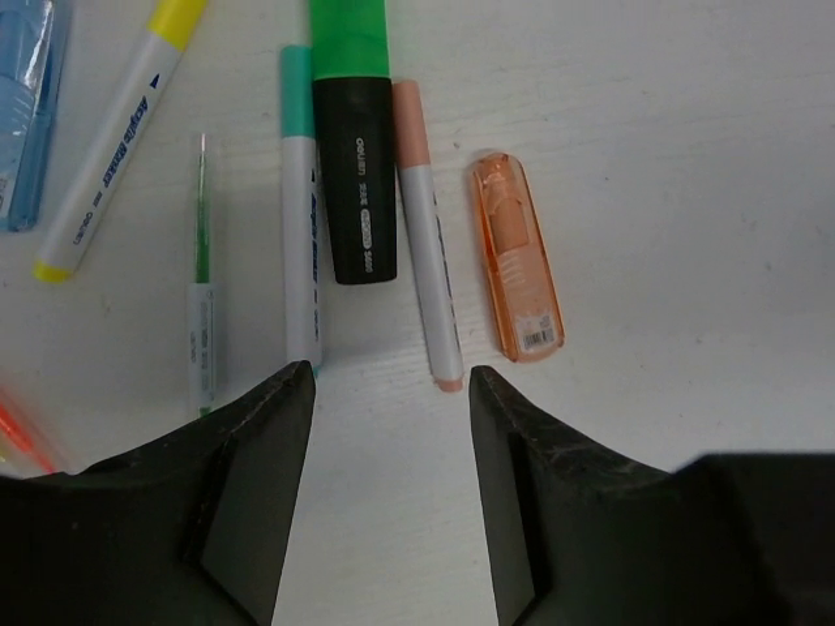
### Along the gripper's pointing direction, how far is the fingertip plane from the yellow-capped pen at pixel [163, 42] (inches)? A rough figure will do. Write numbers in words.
four inches

